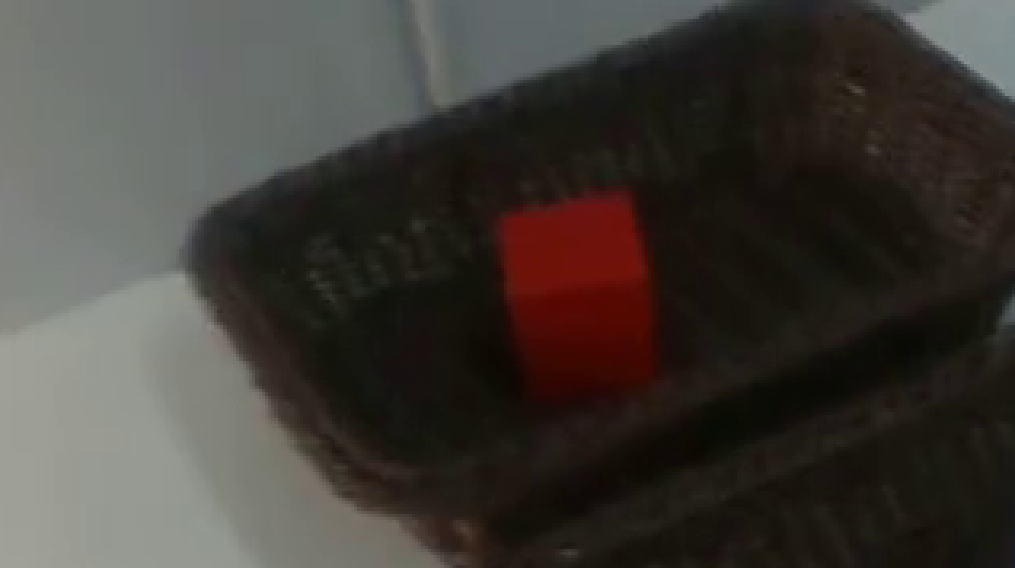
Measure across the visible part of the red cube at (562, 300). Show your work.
True size ≈ 4.9 cm
Endpoints: (507, 310), (649, 287)
Apparent size = √((649 − 507)² + (310 − 287)²) = 144 px
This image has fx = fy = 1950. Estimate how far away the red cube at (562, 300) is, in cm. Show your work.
Depth = focal length × true size / apparent size = 1950 × 4.9 / 144 = 66.4 cm
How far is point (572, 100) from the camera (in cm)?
75.2
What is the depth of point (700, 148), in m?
0.785
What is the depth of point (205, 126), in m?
0.781
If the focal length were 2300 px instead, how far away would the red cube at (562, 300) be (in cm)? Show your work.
Depth = focal length × true size / apparent size = 2300 × 4.9 / 144 = 78.3 cm
